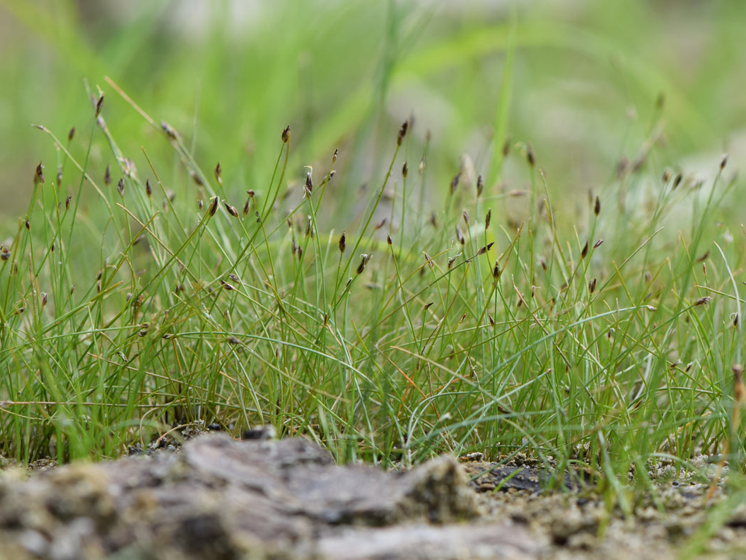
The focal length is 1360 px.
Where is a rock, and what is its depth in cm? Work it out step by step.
Position in the image: (428, 544)
Edge pixels: (317, 546), (536, 542)
Size in pixels = √((536 − 317)² + (546 − 542)²) = 219 px
Real size ≈ 3.4 cm
Depth = focal length × real size / size in pixels = 1360 × 3.4 / 219 = 21.1 cm
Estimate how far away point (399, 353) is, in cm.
28.0
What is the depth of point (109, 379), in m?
0.26
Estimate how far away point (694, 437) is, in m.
0.26
